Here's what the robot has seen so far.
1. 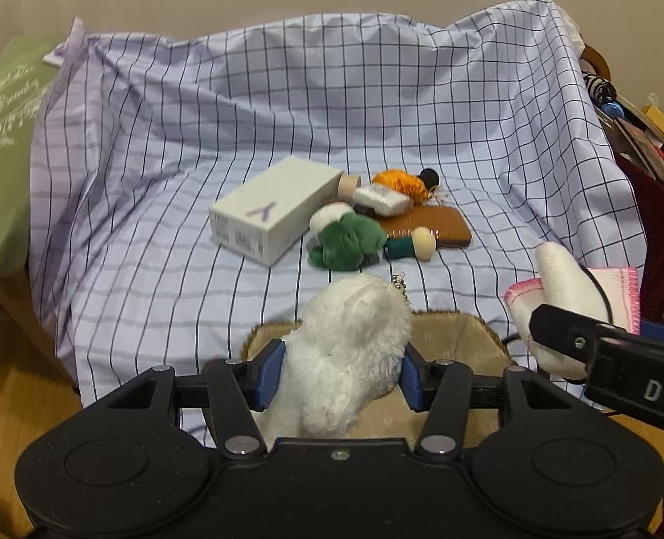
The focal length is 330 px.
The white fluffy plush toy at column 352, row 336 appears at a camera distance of 11.9 centimeters.
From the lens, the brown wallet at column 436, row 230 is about 41.5 centimeters away.
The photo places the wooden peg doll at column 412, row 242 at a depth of 38.3 centimeters.
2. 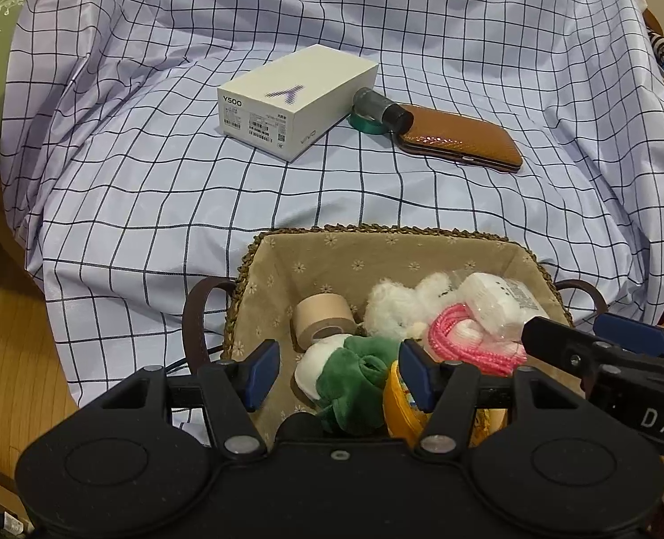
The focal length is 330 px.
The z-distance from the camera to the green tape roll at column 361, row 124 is 33.5 centimeters.
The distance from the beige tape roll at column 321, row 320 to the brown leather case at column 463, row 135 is 25.6 centimeters.
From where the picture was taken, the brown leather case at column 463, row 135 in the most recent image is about 32.7 centimeters away.
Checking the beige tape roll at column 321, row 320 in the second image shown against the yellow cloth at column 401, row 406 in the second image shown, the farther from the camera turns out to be the beige tape roll.
